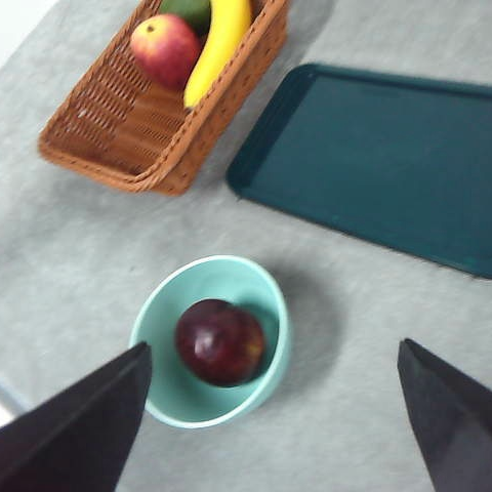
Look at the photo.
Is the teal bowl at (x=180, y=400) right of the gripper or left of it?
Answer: Left
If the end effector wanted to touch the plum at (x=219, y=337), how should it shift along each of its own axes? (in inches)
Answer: Left by 1.5 inches; down by 3.8 inches; forward by 6.2 inches
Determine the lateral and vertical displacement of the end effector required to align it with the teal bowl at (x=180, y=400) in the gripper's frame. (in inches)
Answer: Left by 2.6 inches; down by 5.8 inches
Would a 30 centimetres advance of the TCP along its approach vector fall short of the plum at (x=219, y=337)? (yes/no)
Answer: No
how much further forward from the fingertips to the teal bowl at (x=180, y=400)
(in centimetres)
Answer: About 16.0 centimetres
